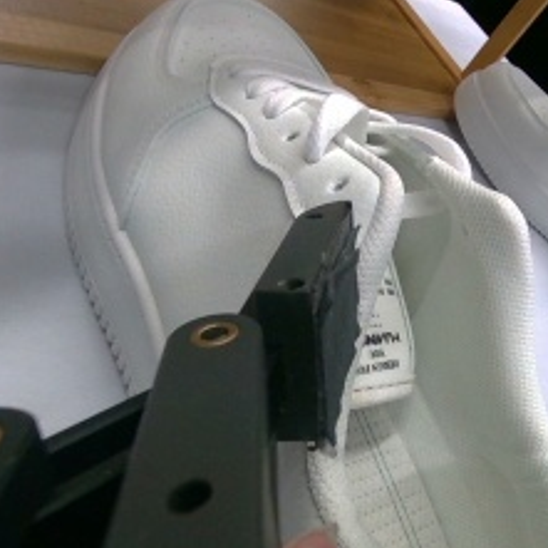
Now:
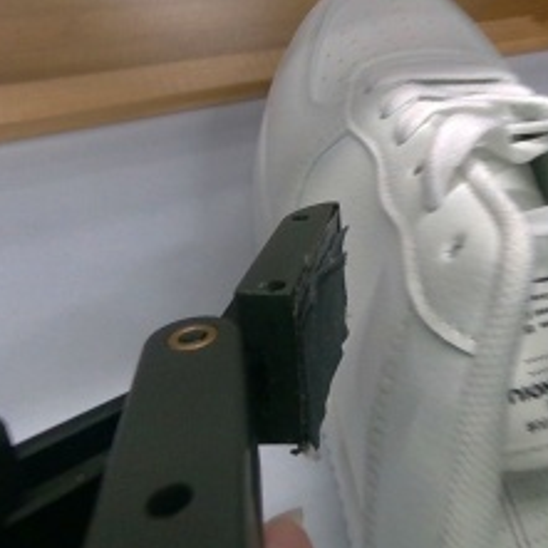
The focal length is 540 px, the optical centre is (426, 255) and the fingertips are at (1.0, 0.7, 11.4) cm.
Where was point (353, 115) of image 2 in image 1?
[217, 92]
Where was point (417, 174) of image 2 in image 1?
[292, 140]
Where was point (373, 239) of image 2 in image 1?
[238, 188]
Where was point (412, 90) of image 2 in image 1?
[277, 82]
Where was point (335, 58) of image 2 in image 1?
[194, 46]
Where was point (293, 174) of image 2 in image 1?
[143, 134]
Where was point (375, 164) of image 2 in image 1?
[243, 131]
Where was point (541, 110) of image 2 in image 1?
[381, 118]
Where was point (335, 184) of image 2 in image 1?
[195, 146]
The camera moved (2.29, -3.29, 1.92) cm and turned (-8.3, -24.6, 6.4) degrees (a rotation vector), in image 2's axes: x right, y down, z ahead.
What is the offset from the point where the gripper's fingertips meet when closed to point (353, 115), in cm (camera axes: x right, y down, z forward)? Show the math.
In image 1: (217, 92)
Lens distortion: small
Without the rotation = (217, 92) rotated by (8.3, 24.6, -6.4) degrees = (434, 29)
Parallax in y = 29 - 115 = -86 px
Pixels from centre = 29 - 255 = -226 px
Depth = (focal length * move down - pixels from centre * move ahead) / parallax = (540 * (-3.29) - (-226) * 1.92) / (-86) = (-1776.6 - (-433.92)) / (-86) = -1342.68 / (-86) = 15.6 cm
Right of the camera = (x - centre x) * depth / focal length = (353 - 426) * 15.6 / 540 = -2.1 cm
Down from the camera = (y - centre y) * depth / focal length = (115 - 255) * 15.6 / 540 = -4.0 cm
From the fingertips = (right, down, depth) - fingertips = (-2.1, -4.0, 15.6) - (1.0, 0.7, 11.4) = (-3.1, -4.7, 4.2) cm
If I closed now, would that point be between the fingertips? no
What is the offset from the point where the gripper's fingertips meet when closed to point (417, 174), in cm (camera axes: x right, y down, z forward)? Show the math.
In image 1: (292, 140)
Lens distortion: small
Without the rotation = (292, 140) rotated by (8.3, 24.6, -6.4) degrees = (510, 60)
Parallax in y = 60 - 174 = -114 px
Pixels from centre = 60 - 255 = -195 px
Depth = (focal length * move down - pixels from centre * move ahead) / parallax = (540 * (-3.29) - (-195) * 1.92) / (-114) = (-1776.6 - (-374.4)) / (-114) = -1402.2 / (-114) = 12.3 cm
Right of the camera = (x - centre x) * depth / focal length = (417 - 426) * 12.3 / 540 = -0.2 cm
Down from the camera = (y - centre y) * depth / focal length = (174 - 255) * 12.3 / 540 = -1.8 cm
From the fingertips = (right, down, depth) - fingertips = (-0.2, -1.8, 12.3) - (1.0, 0.7, 11.4) = (-1.2, -2.5, 0.9) cm
If I closed now, would that point be between the fingertips? no
